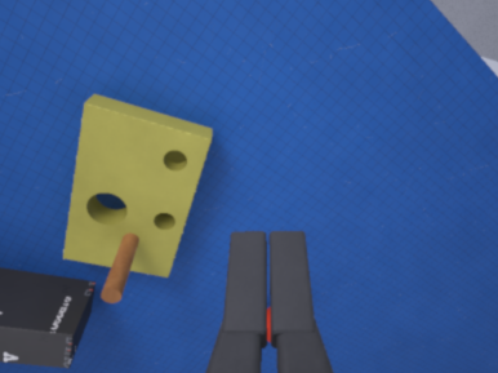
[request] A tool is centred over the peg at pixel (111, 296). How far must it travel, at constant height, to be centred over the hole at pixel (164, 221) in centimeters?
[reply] 3
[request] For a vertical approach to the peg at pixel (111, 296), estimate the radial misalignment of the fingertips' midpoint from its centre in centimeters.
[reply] 15
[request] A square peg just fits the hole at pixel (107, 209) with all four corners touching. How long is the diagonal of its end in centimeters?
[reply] 3
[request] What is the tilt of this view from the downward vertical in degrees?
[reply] 30
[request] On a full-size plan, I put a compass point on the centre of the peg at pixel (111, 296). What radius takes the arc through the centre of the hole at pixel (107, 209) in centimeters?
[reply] 3
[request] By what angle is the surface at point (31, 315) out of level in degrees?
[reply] 90
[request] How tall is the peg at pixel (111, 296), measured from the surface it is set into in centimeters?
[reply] 6
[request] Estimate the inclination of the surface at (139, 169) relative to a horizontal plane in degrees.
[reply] 0
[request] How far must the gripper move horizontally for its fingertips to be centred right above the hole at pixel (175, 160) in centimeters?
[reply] 7
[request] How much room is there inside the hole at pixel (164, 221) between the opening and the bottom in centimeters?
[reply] 2
